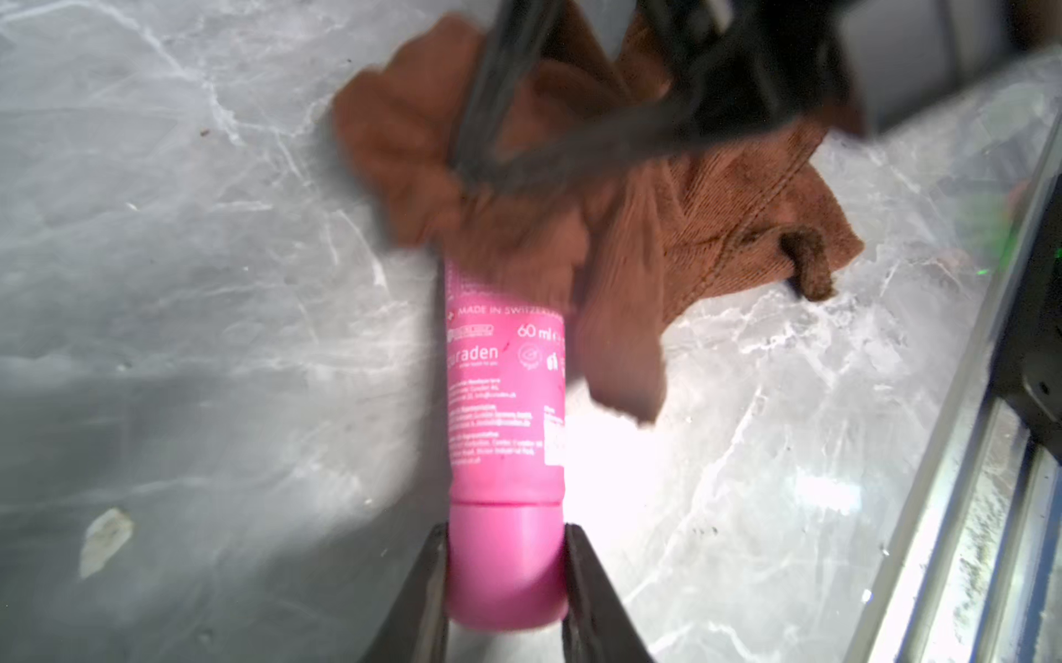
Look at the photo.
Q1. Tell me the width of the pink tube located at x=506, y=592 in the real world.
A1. 2.9 cm

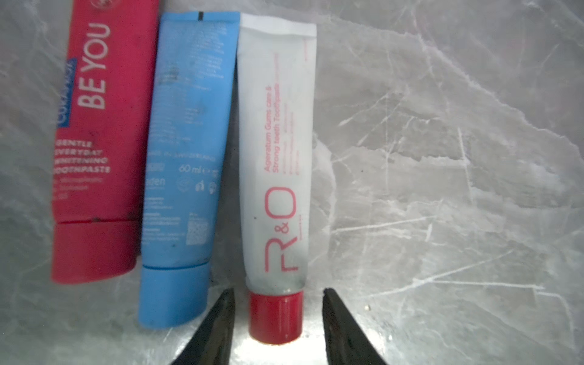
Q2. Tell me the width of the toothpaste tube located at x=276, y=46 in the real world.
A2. 3.6 cm

